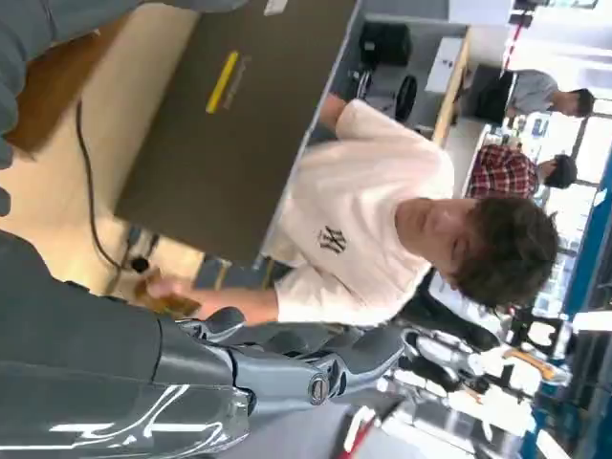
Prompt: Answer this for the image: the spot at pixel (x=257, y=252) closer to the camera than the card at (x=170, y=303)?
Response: Yes

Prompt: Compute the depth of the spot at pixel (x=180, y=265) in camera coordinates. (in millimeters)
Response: The camera is 656 millimeters from the spot at pixel (x=180, y=265).

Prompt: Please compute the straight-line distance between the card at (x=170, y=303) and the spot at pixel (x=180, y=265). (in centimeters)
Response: Somewhere around 9.8 centimeters.

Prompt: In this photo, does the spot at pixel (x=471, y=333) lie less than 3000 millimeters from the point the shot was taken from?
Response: Yes

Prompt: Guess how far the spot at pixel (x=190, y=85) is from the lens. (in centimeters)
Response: That's 49.2 centimeters.

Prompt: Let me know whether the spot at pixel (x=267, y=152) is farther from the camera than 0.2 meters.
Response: Yes

